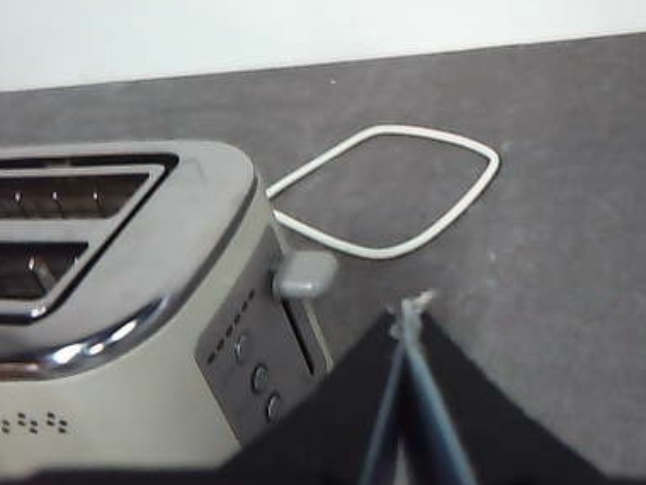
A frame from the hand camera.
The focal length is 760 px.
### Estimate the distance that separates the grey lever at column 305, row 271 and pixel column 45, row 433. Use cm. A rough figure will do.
12

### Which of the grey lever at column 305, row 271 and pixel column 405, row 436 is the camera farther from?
grey lever at column 305, row 271

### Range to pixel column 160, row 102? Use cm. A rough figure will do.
89

